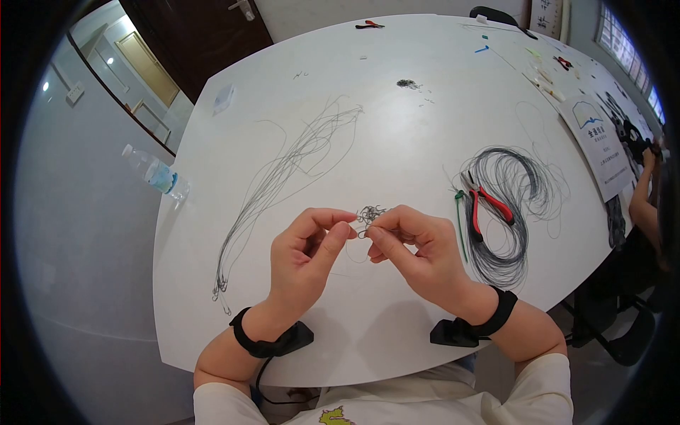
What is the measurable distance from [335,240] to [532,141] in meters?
0.46

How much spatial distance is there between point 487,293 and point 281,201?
341 millimetres

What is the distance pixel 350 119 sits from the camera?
1.363ft

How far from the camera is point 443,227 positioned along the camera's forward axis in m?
0.18

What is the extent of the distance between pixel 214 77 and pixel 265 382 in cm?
102.8

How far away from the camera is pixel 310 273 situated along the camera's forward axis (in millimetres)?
193

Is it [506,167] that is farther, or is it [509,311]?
[506,167]

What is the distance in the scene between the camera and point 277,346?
8.93 inches

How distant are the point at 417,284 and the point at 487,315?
0.10m

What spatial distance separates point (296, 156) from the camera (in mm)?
407

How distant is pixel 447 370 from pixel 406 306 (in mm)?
201

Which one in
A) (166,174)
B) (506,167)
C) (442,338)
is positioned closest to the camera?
(442,338)

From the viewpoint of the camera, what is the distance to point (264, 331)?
200mm

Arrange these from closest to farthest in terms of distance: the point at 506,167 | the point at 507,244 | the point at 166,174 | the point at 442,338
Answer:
the point at 442,338
the point at 507,244
the point at 506,167
the point at 166,174

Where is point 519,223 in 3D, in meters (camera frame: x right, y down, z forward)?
(0.291, 0.018, 0.275)

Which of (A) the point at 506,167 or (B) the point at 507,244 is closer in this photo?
(B) the point at 507,244

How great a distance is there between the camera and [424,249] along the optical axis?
0.19m

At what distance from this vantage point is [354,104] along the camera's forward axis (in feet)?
1.40

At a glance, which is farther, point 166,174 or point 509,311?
point 166,174

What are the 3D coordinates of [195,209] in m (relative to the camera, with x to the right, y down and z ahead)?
(-0.340, -0.005, 0.411)

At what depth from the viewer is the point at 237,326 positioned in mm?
213

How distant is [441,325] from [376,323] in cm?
9.3

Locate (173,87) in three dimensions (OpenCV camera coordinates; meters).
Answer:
(-2.356, -1.706, 1.892)
